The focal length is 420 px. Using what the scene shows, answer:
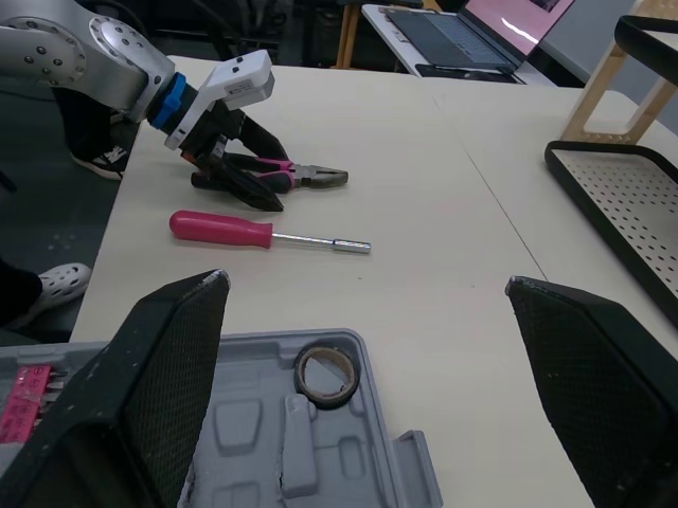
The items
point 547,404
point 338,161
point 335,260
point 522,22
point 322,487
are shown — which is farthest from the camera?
point 522,22

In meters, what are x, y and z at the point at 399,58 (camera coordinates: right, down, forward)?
(0.136, -0.445, 0.915)

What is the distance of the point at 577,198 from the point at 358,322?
0.31m

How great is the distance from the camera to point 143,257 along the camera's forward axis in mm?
342

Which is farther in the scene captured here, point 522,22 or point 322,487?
point 522,22

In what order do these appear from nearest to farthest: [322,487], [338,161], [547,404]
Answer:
1. [547,404]
2. [322,487]
3. [338,161]

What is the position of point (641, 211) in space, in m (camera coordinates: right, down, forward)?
(0.324, -0.052, 0.438)

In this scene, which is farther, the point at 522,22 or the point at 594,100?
the point at 522,22

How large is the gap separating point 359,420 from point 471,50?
961 mm

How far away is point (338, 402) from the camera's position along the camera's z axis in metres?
0.26

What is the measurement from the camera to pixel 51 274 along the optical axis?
1060mm

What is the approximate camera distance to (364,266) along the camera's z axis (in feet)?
1.18

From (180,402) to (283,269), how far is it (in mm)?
277

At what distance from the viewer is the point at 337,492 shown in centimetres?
22.9

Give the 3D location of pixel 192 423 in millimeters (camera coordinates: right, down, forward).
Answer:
(-28, 31, 78)

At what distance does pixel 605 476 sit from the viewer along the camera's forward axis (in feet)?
0.23

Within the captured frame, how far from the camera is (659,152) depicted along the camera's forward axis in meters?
0.56

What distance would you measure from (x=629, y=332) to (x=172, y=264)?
32.8 centimetres

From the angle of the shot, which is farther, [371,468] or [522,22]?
[522,22]

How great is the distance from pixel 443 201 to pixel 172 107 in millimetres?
276

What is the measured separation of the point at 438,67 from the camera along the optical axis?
880 mm

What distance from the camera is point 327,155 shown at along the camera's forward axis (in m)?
0.47

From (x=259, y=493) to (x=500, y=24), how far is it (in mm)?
1112
